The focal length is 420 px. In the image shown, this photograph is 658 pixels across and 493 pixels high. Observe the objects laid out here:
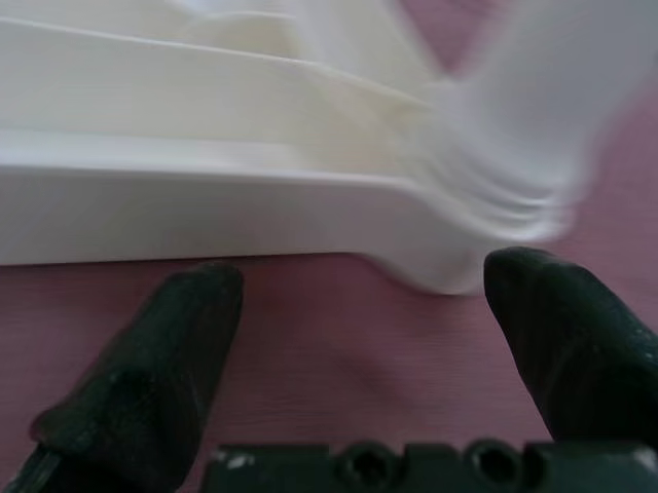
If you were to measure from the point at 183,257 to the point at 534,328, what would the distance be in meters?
0.093

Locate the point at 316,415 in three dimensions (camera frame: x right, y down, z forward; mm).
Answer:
(-4, 45, 107)

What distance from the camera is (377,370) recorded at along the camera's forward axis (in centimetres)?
12.2

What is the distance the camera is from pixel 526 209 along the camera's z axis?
0.378 feet

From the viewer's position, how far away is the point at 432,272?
13.8cm

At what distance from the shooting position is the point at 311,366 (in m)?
0.115

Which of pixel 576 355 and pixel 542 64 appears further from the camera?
pixel 542 64

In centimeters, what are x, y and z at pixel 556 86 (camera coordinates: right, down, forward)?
(5.3, -3.7, 9.8)

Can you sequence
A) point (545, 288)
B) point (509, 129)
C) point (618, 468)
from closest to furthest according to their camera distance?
1. point (618, 468)
2. point (545, 288)
3. point (509, 129)

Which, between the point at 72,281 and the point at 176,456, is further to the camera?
the point at 72,281

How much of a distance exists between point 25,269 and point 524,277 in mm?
126

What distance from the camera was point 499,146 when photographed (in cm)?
10.8

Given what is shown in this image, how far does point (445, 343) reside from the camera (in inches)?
5.32

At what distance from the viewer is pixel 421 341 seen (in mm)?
133

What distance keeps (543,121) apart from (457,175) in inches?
0.96

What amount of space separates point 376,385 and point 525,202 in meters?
0.066

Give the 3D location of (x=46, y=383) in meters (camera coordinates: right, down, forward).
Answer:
(-0.068, 0.034, 0.099)

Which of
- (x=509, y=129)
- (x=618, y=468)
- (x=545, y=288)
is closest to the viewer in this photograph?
(x=618, y=468)

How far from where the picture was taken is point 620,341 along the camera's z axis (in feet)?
0.200

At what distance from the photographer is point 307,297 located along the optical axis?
0.131 meters

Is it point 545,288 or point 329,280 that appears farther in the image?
point 329,280

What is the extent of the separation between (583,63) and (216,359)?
10.3 centimetres

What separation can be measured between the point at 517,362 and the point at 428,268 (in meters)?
0.051
